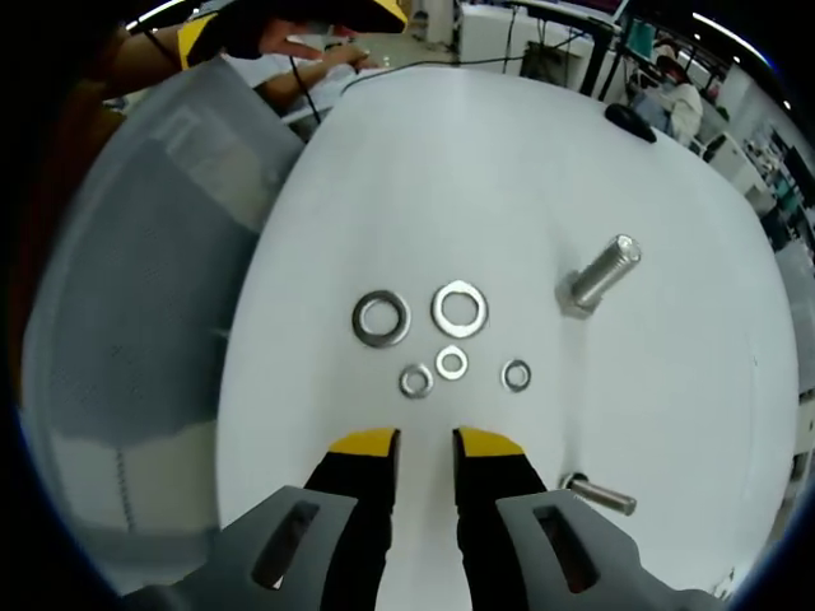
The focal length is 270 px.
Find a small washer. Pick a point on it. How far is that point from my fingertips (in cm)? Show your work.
Where the fingertips would meet: pixel (424, 433), depth ≈ 12.5 cm
Small washer: pixel (451, 350), depth ≈ 15.3 cm
Ahead = object depth − fingertip depth = 15.3 − 12.5 = 2.8 cm
Right of the fingertips ≈ 1.6 cm
Down from the fingertips ≈ -3.9 cm
Total distance = √(ahead² + right² + down²) = √(2.8² + 1.6² + (-3.9)²) = 5.1 cm
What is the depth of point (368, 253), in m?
0.18
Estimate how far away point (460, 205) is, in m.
0.19
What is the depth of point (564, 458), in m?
0.13
